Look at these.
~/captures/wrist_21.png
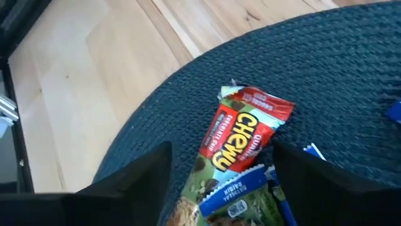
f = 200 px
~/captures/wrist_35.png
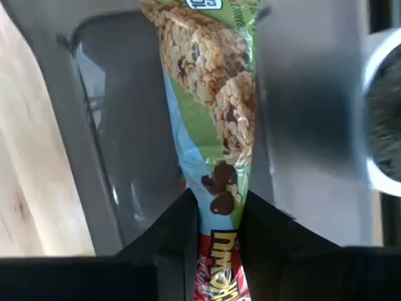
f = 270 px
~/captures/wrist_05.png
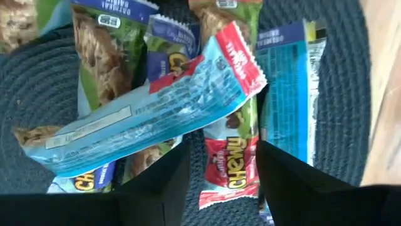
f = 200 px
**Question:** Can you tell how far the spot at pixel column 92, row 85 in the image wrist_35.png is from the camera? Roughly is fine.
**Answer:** Approx. 17cm

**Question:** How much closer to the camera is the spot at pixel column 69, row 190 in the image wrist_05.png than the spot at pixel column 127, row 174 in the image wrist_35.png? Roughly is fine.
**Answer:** 7cm

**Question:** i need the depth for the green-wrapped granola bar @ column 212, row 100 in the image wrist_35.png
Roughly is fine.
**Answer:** Approx. 8cm

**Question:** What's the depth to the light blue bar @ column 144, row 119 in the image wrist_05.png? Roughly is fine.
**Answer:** Approx. 9cm

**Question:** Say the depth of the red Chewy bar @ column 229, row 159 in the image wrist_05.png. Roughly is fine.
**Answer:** Approx. 10cm

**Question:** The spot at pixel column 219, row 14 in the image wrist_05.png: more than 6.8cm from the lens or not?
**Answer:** Yes

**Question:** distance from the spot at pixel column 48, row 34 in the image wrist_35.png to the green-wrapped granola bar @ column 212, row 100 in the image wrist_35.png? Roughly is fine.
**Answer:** Approx. 14cm

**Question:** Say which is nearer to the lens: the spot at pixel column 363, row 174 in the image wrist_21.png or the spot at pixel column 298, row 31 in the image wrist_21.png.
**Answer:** The spot at pixel column 363, row 174 in the image wrist_21.png

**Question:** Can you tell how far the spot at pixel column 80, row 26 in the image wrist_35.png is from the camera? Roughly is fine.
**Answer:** Approx. 16cm

